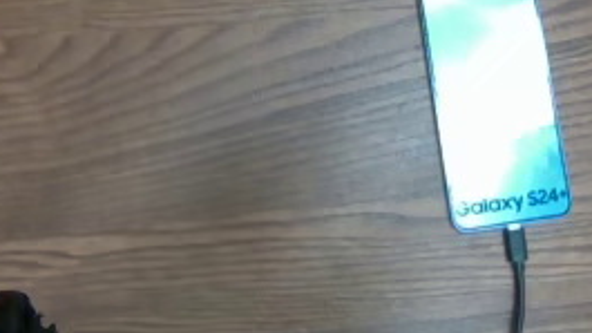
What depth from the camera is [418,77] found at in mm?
454

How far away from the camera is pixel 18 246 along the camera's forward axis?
1.520 feet

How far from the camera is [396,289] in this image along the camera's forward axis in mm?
450

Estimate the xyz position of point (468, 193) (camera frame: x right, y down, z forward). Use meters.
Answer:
(0.106, 0.017, 0.442)

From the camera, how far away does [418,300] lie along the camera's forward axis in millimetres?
448

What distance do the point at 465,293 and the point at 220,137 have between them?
17.9 cm

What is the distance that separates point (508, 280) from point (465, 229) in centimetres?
4.2

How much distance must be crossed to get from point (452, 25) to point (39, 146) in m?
0.263

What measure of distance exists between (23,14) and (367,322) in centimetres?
28.5

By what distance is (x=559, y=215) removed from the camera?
43.8 cm

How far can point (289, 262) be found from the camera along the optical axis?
454 millimetres

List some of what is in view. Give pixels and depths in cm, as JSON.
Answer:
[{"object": "charger", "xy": [517, 249], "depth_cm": 43.9}]

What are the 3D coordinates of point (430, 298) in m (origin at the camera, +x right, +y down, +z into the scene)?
(0.083, 0.080, 0.448)

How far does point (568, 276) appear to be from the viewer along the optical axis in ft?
1.455

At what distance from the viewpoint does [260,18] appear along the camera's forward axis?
0.461 meters
